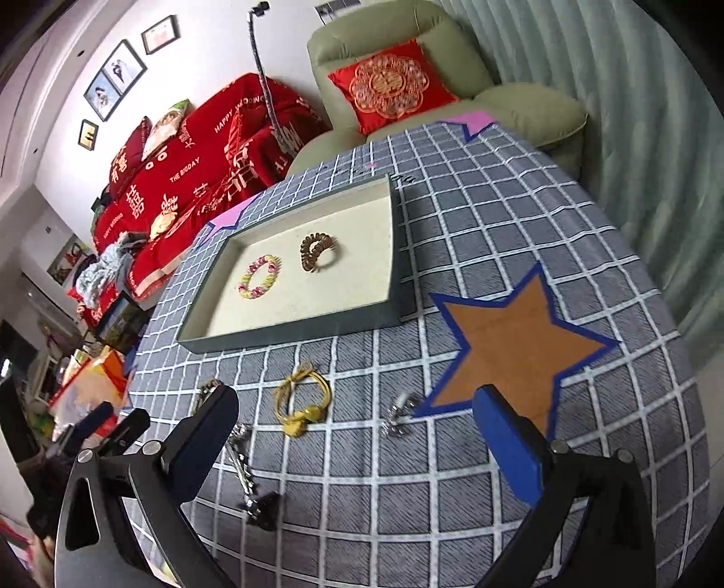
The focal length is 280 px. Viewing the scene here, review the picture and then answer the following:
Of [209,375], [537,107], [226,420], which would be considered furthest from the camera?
[537,107]

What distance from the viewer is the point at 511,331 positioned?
183 mm

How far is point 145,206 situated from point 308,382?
7.490 feet

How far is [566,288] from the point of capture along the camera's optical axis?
7.05 inches

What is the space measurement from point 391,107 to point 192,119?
4.350 feet

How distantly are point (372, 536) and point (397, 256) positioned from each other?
22.5 centimetres

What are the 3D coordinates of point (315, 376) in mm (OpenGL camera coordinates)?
(-34, -58, -235)

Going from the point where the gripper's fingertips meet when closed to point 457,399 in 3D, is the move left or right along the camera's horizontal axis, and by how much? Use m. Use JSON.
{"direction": "right", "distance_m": 0.069}

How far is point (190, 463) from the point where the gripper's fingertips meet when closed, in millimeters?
83

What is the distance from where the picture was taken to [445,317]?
21.4 cm

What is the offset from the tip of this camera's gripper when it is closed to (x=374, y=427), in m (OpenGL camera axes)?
(0.013, -0.048, -0.058)

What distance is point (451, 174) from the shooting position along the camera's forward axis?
332 mm

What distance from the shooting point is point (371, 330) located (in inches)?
9.41

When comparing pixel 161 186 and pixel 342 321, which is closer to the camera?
pixel 342 321

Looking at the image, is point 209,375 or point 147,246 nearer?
point 209,375

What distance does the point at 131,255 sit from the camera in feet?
4.795

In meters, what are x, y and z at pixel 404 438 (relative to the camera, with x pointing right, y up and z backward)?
(0.034, -0.089, -0.174)

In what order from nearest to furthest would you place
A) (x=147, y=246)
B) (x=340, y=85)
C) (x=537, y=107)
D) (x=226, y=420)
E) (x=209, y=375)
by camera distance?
(x=226, y=420), (x=209, y=375), (x=537, y=107), (x=340, y=85), (x=147, y=246)

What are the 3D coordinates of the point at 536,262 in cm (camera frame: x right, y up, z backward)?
(16.0, 4.2, -20.5)

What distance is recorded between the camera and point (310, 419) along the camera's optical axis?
0.679ft

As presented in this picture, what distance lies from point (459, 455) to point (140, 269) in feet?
6.302

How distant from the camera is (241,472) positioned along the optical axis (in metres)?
0.201

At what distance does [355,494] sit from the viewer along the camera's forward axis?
0.162 meters

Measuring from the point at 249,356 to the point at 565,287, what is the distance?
1.028 ft

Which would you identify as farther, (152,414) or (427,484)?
(152,414)

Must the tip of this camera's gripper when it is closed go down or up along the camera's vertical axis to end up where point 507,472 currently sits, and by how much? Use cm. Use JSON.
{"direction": "down", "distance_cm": 1.7}

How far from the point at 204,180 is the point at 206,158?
0.493ft
